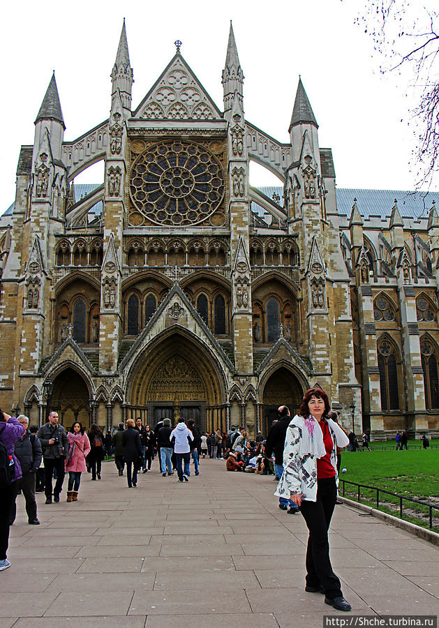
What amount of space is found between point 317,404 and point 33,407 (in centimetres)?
2483

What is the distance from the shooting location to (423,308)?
4538cm

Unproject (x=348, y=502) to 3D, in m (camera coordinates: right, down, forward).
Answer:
(2.53, 3.69, 11.20)

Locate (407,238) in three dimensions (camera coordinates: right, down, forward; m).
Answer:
(16.83, -6.70, 51.03)

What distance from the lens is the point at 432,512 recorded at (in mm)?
9672

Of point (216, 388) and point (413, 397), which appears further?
point (413, 397)

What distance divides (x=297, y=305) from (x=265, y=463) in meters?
14.6

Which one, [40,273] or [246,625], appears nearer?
[246,625]

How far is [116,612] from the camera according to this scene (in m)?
4.57

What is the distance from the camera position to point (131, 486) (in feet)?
45.7

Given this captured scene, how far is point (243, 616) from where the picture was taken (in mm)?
4484

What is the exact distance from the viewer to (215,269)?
30.7 meters

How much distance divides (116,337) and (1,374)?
685 cm

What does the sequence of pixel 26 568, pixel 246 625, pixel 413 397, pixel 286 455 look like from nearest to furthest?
pixel 246 625, pixel 286 455, pixel 26 568, pixel 413 397

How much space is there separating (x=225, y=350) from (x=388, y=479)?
16.6 meters

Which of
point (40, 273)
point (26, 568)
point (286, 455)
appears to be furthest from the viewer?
point (40, 273)

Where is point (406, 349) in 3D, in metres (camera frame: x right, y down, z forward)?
(13.98, 2.64, 42.72)

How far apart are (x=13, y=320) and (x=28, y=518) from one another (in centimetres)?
2365

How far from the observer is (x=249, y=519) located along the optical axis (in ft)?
30.5

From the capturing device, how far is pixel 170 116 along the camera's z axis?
3397 cm

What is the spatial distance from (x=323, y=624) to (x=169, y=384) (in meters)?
26.3

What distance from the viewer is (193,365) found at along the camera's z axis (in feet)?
99.8

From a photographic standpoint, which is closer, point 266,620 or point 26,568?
point 266,620
